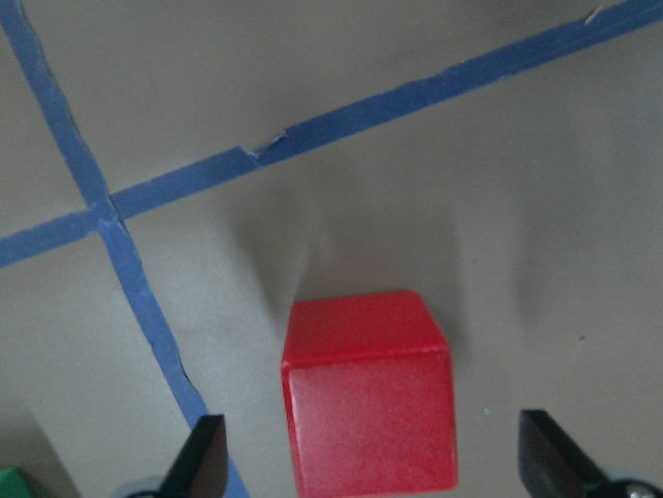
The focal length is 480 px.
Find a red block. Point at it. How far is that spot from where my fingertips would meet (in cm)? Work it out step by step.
Where the fingertips would meet: at (369, 422), depth ≈ 16.0 cm
Red block: at (367, 362), depth ≈ 13.5 cm
Ahead = object depth − fingertip depth = 13.5 − 16.0 = -2.5 cm
Right of the fingertips ≈ -0.2 cm
Down from the fingertips ≈ -2.6 cm
Straight-line distance = √(ahead² + right² + down²) = √((-2.5)² + (-0.2)² + (-2.6)²) = 3.6 cm
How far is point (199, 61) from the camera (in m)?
0.161
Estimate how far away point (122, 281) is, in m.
0.178
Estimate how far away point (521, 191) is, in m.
0.173
